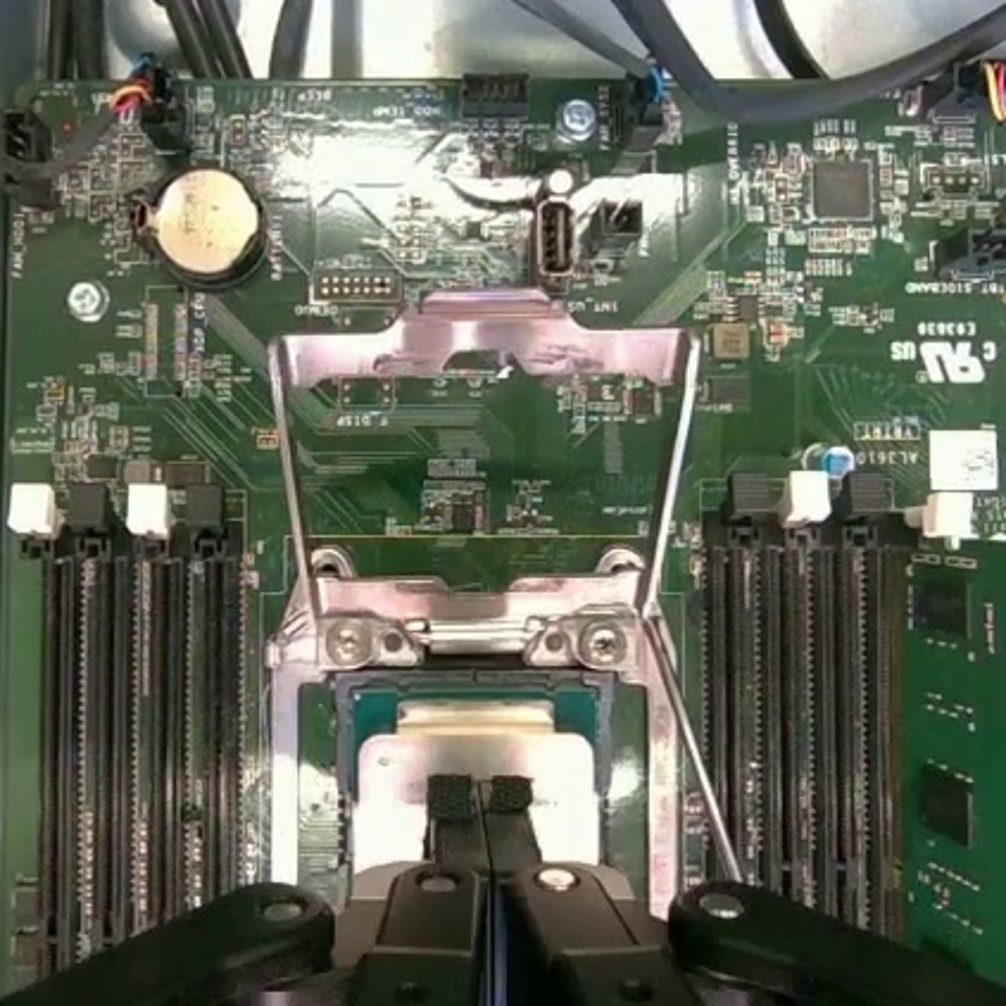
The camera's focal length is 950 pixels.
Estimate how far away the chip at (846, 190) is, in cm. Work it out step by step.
Real span ≈ 1.2 cm
Opposite edges: (812, 190), (871, 190)
Span in pixels = 871 - 812 = 59 px
Depth = focal length * real span / span in pixels = 950 * 1.2 / 59 = 19.3 cm
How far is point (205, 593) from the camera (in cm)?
17.7
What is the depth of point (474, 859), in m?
0.127
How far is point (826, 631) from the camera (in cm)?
17.4
